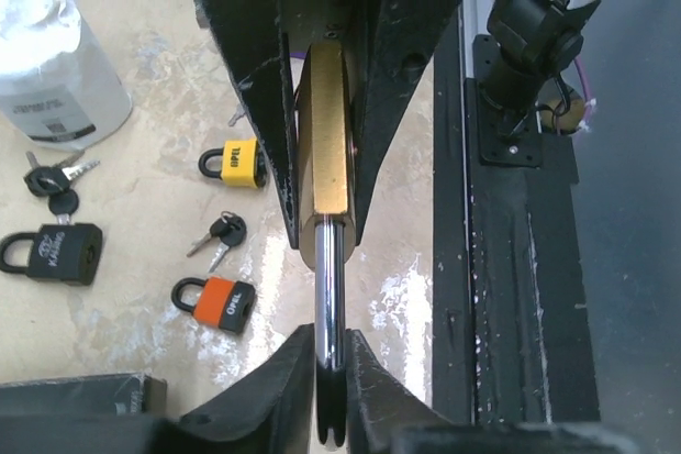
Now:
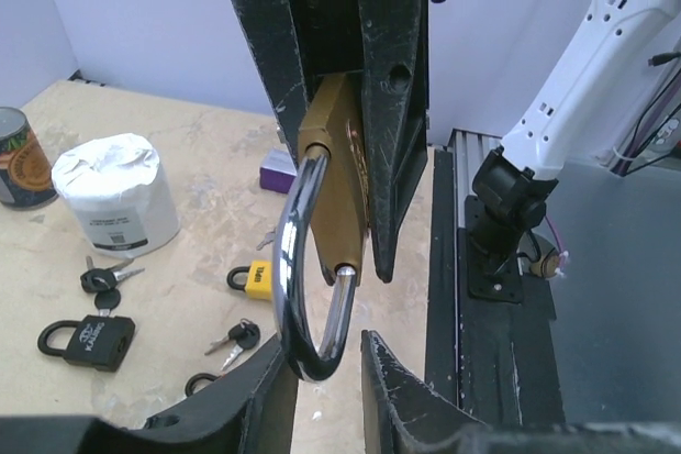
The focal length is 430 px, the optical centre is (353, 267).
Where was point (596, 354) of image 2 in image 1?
[621, 219]
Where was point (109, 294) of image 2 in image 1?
[63, 196]
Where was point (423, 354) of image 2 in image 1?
[430, 234]
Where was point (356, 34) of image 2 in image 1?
moved
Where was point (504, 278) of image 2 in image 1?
[521, 138]
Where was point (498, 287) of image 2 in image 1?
[513, 149]
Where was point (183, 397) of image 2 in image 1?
[172, 308]
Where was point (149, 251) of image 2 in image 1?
[101, 138]
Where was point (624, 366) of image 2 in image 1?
[651, 231]
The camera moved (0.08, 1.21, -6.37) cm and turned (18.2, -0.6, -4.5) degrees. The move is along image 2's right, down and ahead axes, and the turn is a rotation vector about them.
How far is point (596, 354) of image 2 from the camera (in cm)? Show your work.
In image 1: (621, 219)
Lens distortion: small
Without the rotation = (621, 219) rotated by (-18.2, 0.6, 4.5) degrees = (631, 379)
Parallax in x = 631 - 596 = 35 px
Pixels from centre = 631 - 353 = 278 px
Depth = (focal length * move right - pixels from centre * move ahead) / parallax = (430 * 0.08 - 278 * (-6.37)) / 35 = (34.4 - (-1770.86)) / 35 = 1805.26 / 35 = 51.6 cm
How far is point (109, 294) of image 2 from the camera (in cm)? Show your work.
In image 1: (63, 196)
Lens distortion: small
Without the rotation = (63, 196) rotated by (-18.2, 0.6, 4.5) degrees = (73, 311)
Parallax in x = 73 - 109 = -36 px
Pixels from centre = 73 - 353 = -280 px
Depth = (focal length * move right - pixels from centre * move ahead) / parallax = (430 * 0.08 - (-280) * (-6.37)) / (-36) = (34.4 - 1783.6) / (-36) = -1749.2 / (-36) = 48.6 cm
